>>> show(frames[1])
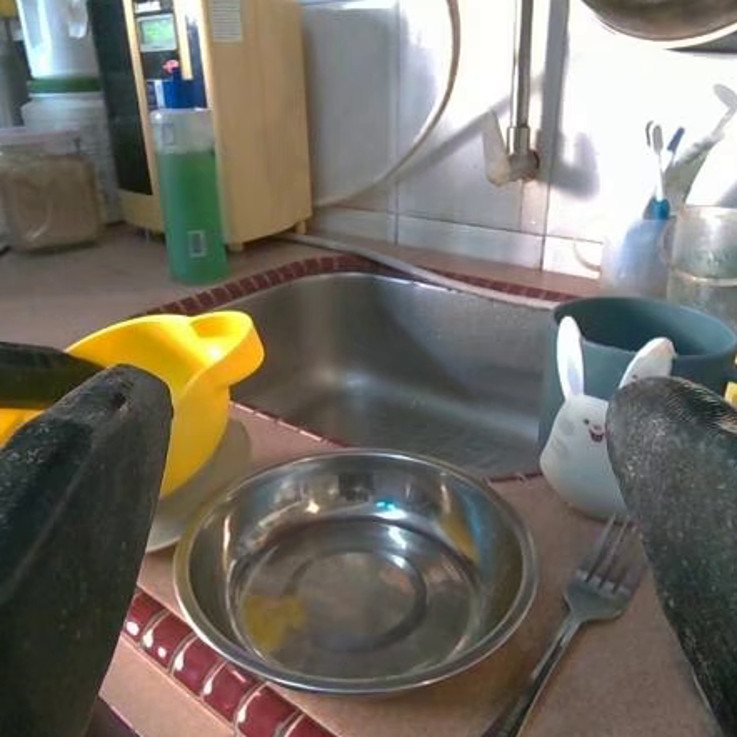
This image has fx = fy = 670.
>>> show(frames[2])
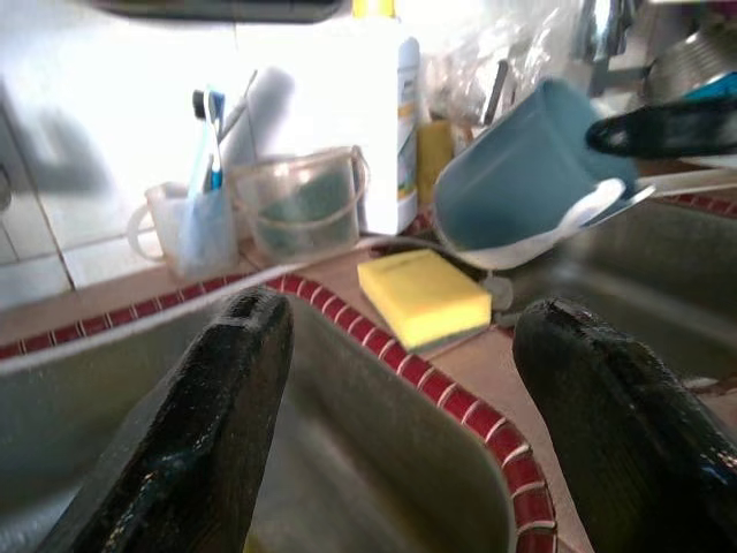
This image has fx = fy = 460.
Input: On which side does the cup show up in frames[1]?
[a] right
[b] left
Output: [a] right
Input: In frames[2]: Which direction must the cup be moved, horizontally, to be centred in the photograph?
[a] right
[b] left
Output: [b] left
